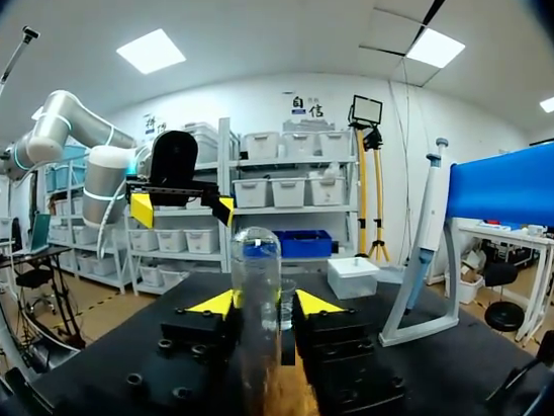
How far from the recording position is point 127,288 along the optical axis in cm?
203.1

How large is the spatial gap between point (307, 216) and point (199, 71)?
2.199 meters

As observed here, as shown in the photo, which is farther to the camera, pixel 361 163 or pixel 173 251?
pixel 173 251

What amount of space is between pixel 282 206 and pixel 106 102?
3139mm

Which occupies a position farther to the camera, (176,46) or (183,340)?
(176,46)

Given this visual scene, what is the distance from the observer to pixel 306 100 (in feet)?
7.562

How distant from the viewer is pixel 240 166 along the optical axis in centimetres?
187.6

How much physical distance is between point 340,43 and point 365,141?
1.115 meters

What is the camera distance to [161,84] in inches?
87.21

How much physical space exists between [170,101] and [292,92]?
1.665 metres

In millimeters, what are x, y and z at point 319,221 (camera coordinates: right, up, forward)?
(470, -141, 2301)

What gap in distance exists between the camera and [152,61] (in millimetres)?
1633

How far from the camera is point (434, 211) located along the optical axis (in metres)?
0.204

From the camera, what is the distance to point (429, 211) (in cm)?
21.0

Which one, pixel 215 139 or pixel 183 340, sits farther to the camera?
pixel 215 139

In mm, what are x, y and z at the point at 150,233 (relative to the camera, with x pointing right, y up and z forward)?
(-1295, -251, 1897)

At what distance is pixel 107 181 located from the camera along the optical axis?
0.308 m
